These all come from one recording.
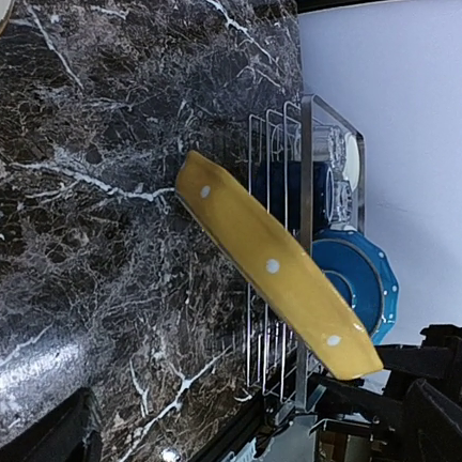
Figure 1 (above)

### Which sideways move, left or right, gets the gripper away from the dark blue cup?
Left.

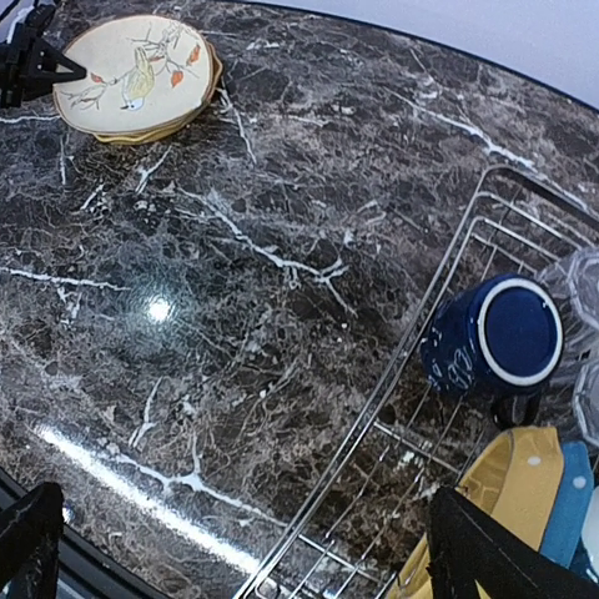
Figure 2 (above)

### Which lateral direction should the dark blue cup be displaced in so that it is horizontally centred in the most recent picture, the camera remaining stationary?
Left.

